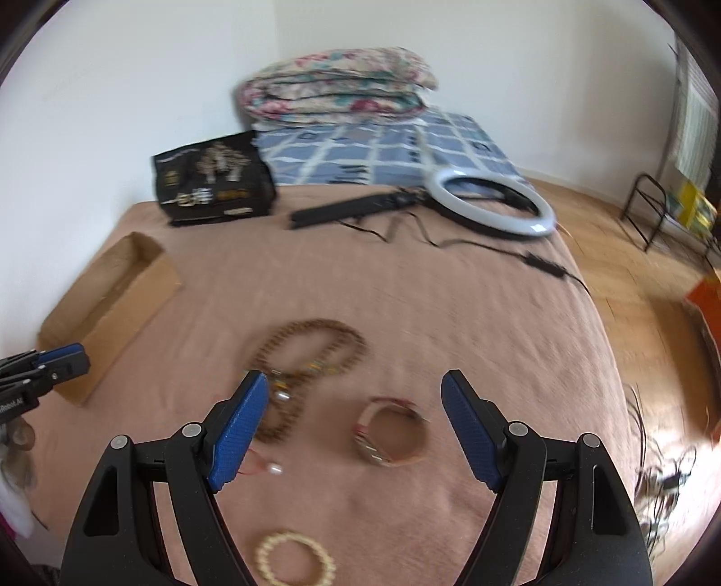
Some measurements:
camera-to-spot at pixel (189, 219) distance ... 443 mm.
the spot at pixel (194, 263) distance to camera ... 375 mm.
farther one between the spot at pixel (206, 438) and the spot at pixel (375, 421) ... The spot at pixel (375, 421).
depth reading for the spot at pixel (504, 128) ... 1145 mm.
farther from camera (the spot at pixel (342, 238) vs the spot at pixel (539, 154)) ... The spot at pixel (539, 154).
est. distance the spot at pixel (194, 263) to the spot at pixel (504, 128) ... 1582 mm.
